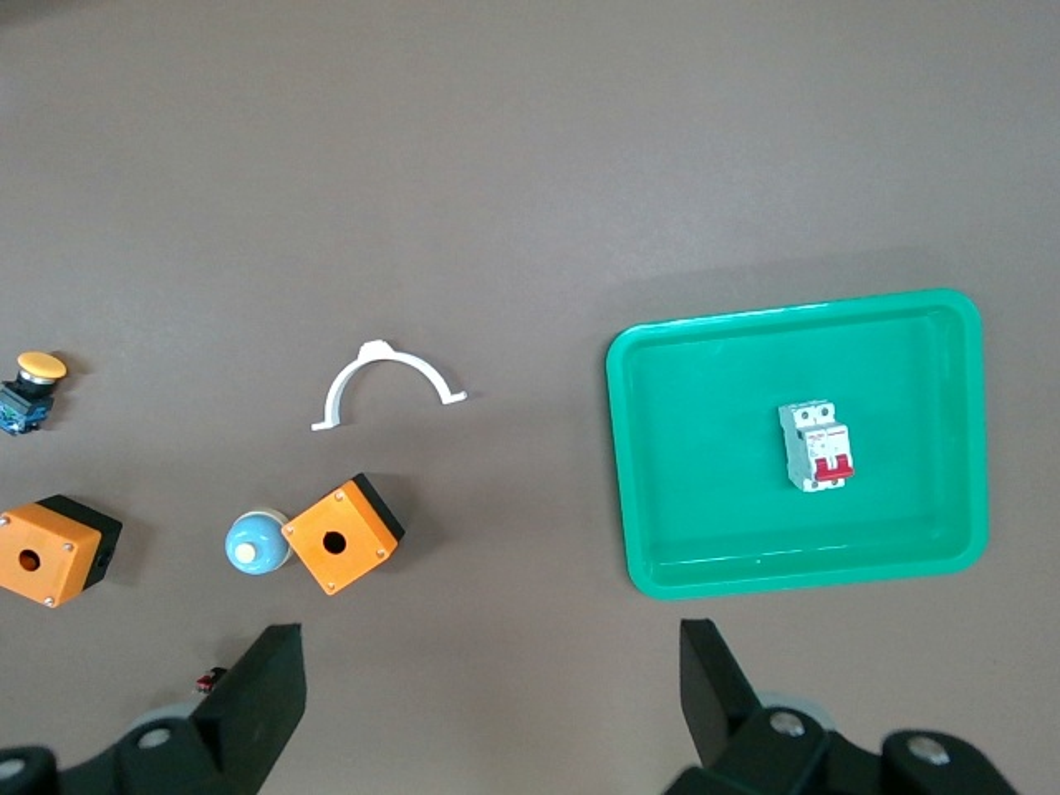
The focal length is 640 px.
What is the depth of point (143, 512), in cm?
65.4
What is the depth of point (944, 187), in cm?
56.8
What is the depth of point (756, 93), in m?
0.567
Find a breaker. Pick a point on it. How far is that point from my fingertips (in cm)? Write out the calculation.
Where the fingertips would meet: at (491, 633), depth: about 16.4 cm
Breaker: at (815, 439), depth: about 54.3 cm
Ahead = object depth - fingertip depth = 54.3 - 16.4 = 37.9 cm
Right of the fingertips: about 25.0 cm
Down from the fingertips: about -2.6 cm
Straight-line distance = sqrt(ahead^2 + right^2 + down^2) = sqrt(37.9^2 + 25.0^2 + (-2.6)^2) = 45.5 cm
